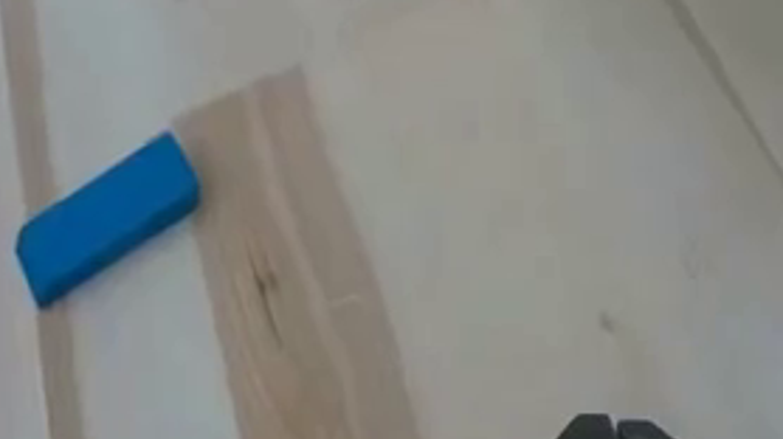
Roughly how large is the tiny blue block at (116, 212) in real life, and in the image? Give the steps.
True span ≈ 4.9 cm
Edges: (23, 272), (191, 164)
Span in pixels = √((191 − 23)² + (272 − 164)²) = 200 px
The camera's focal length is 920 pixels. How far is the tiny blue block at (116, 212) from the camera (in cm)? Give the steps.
Distance = focal length × true span ÷ span in pixels = 920 × 4.9 ÷ 200 = 22.5 cm
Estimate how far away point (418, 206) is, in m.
0.217
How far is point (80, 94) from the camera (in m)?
0.251
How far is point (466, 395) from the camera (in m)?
0.196
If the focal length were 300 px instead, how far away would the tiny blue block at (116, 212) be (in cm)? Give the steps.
Distance = focal length × true span ÷ span in pixels = 300 × 4.9 ÷ 200 = 7.3 cm
